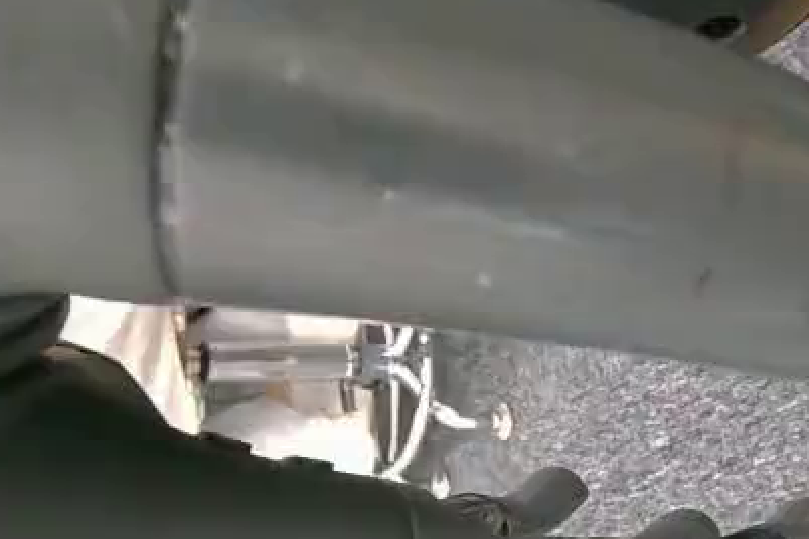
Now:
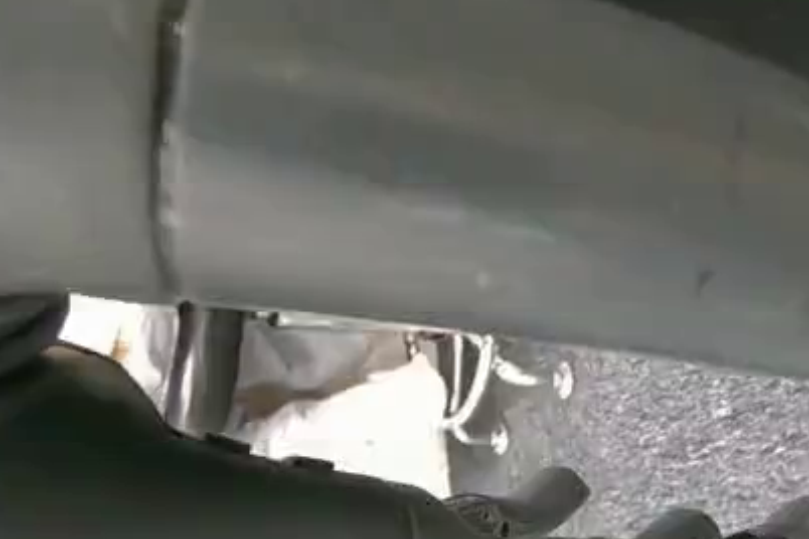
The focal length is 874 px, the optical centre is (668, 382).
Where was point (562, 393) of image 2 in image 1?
[502, 434]
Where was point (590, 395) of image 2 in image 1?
[530, 434]
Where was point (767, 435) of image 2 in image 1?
[705, 462]
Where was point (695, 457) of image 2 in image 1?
[635, 489]
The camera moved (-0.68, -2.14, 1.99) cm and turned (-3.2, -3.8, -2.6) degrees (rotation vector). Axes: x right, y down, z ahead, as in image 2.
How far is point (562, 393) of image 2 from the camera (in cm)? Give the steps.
In image 1: (502, 434)
Lens distortion: small
With the camera's turn undone = (502, 434) rotated by (3.2, 3.8, 2.6) degrees = (561, 379)
Disparity in y = 379 - 393 = -14 px
Pixels from centre = 379 - 382 = -3 px
Depth = (focal length * move down - pixels from centre * move ahead) / disparity = (874 * (-2.14) - (-3) * 1.99) / (-14) = (-1870.36 - (-5.97)) / (-14) = -1864.39 / (-14) = 133.2 cm
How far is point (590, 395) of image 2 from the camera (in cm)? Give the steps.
In image 1: (530, 434)
Lens distortion: small
With the camera's turn undone = (530, 434) rotated by (3.2, 3.8, 2.6) degrees = (588, 380)
Disparity in y = 380 - 395 = -15 px
Pixels from centre = 380 - 382 = -2 px
Depth = (focal length * move down - pixels from centre * move ahead) / disparity = (874 * (-2.14) - (-2) * 1.99) / (-15) = (-1870.36 - (-3.98)) / (-15) = -1866.38 / (-15) = 124.4 cm
